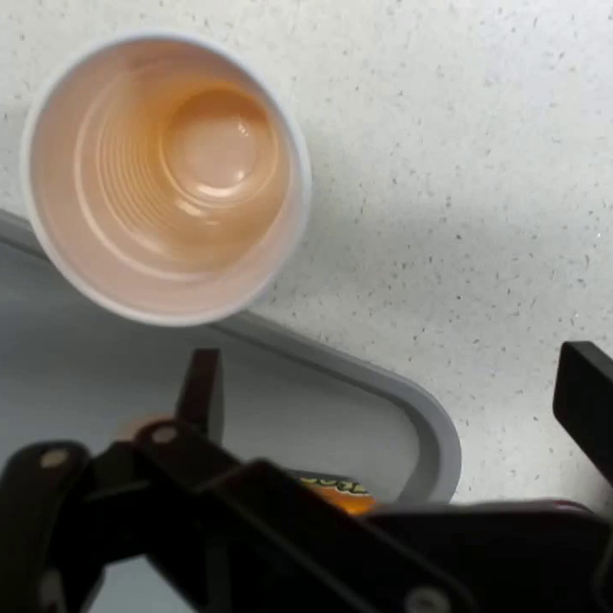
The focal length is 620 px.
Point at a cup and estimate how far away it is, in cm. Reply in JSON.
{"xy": [167, 177], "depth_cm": 30.6}
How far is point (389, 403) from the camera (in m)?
0.342
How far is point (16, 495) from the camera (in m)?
0.096
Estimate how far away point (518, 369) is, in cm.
33.3
